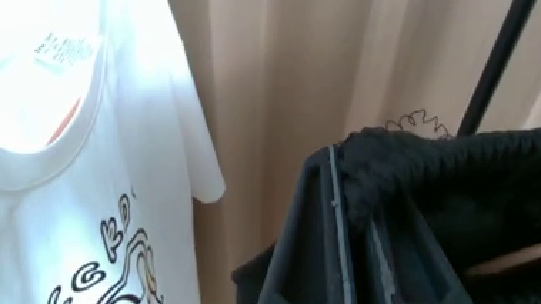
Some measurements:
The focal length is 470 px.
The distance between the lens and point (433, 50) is 0.713 m.
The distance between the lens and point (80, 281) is 0.390 m.
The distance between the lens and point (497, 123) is 0.846 m.
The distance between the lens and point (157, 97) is 0.496 m.
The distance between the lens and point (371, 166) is 0.111 m.
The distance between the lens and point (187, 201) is 0.627 m.
